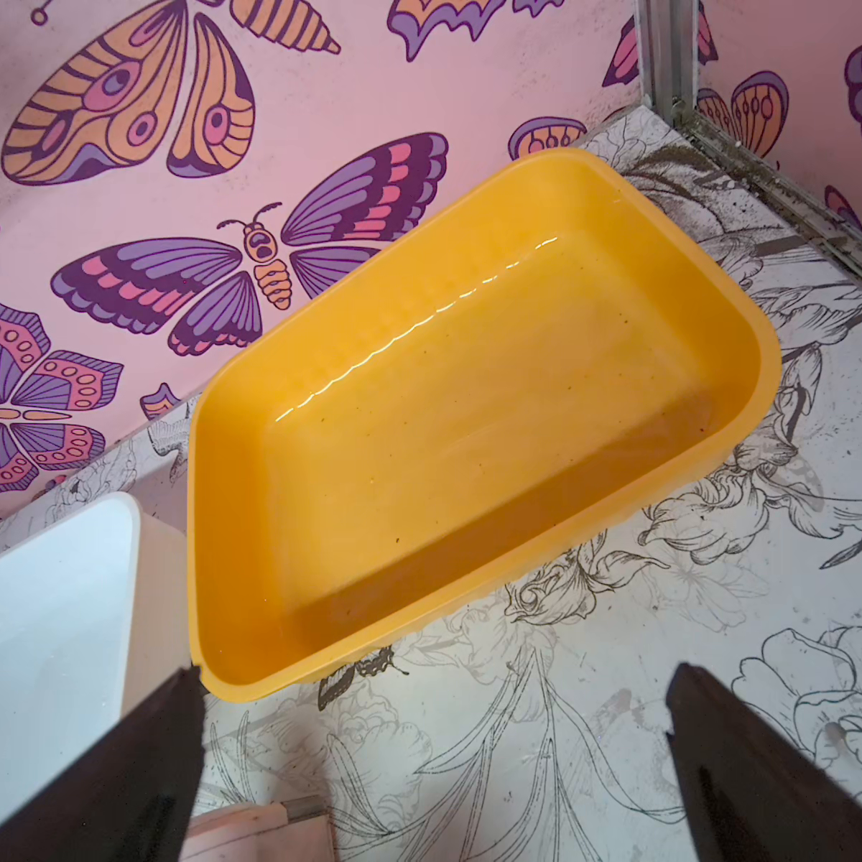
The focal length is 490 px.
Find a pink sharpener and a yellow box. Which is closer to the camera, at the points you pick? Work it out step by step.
Pink sharpener: pixel (258, 831), depth ≈ 23.2 cm
Yellow box: pixel (467, 418), depth ≈ 35.6 cm
Comparison: 23.2 < 35.6
Closer to the camera: pink sharpener
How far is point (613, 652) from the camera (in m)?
0.26
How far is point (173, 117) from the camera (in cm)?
37.7
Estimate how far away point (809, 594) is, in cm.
23.2
